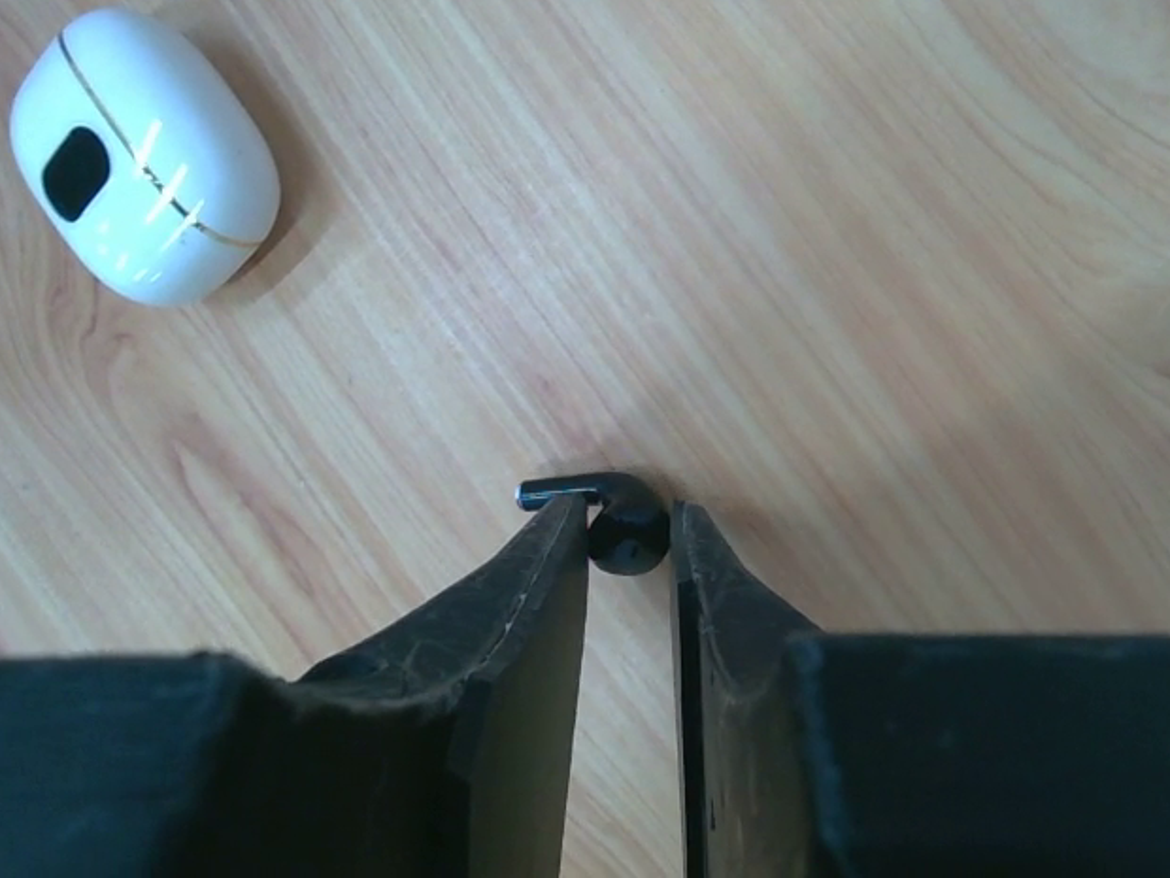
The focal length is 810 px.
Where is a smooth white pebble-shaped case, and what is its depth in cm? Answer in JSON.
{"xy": [148, 170], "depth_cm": 14.8}
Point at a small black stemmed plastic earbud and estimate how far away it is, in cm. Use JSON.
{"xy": [631, 520], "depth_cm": 14.8}
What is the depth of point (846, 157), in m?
0.14
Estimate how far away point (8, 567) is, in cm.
20.5
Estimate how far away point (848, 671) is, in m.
0.03
